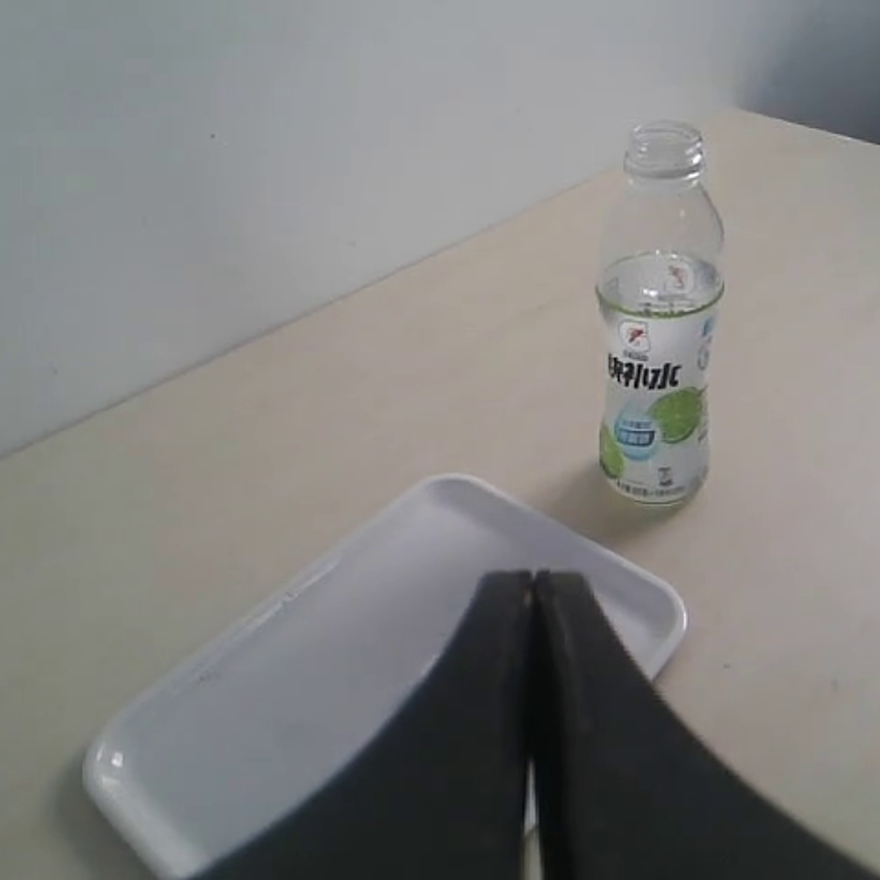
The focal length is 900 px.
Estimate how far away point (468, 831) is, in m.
0.063
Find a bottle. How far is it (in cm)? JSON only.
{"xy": [659, 288], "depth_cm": 45.3}
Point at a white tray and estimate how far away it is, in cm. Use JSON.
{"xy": [261, 715], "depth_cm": 44.9}
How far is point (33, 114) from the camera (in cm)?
53.9
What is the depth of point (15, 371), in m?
0.599
